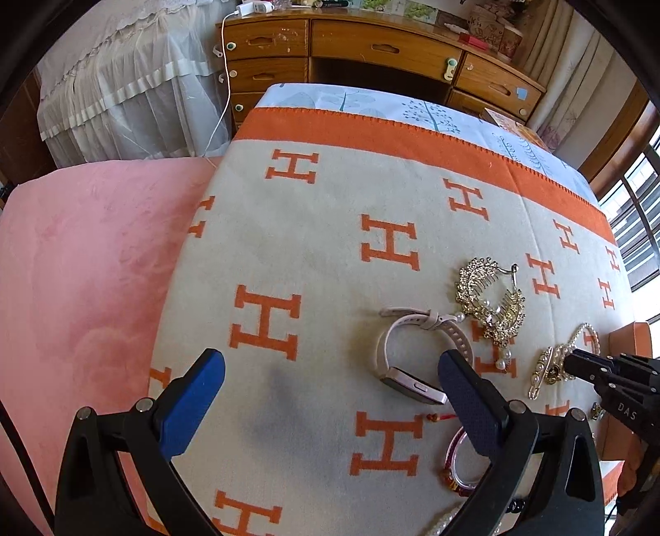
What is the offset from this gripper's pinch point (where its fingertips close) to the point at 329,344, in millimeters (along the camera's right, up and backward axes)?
(1, -7, -30)

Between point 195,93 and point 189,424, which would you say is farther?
point 195,93

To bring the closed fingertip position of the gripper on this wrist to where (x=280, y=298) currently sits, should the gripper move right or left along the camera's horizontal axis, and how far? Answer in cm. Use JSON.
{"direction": "left", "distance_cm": 3.3}

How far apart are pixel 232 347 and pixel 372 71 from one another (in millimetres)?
925

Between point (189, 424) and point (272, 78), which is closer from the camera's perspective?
point (189, 424)

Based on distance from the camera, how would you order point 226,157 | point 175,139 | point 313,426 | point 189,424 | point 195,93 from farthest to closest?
point 175,139 → point 195,93 → point 226,157 → point 313,426 → point 189,424

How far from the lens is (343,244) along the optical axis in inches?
7.48

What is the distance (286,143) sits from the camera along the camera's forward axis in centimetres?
23.5

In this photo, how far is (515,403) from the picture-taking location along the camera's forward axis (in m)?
0.063

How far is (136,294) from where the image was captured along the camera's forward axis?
0.969 feet

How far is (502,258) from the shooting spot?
0.195m

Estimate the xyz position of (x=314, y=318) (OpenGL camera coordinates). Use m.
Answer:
(-0.010, -0.026, -0.167)

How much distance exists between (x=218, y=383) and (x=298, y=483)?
9.0 centimetres

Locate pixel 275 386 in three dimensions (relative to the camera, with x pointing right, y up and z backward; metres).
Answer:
(-0.034, -0.067, -0.148)

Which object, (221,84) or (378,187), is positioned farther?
(221,84)

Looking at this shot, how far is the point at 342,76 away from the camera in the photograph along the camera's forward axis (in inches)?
26.87

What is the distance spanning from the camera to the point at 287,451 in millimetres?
131

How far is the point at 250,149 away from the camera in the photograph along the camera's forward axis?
0.231 meters

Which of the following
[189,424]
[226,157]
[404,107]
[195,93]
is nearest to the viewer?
[189,424]

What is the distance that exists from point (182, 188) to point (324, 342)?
0.390 meters

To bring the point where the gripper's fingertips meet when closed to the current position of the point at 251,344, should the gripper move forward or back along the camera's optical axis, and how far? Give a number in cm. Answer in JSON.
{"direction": "forward", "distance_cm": 2.7}

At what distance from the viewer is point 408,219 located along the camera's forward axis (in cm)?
20.3

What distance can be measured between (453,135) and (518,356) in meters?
0.279

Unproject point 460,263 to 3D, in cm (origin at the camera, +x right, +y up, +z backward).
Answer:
(10.8, 1.4, -18.9)

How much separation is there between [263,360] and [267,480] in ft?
0.274

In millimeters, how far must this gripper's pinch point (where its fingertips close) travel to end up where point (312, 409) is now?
49

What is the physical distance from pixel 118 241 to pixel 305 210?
1.220 ft
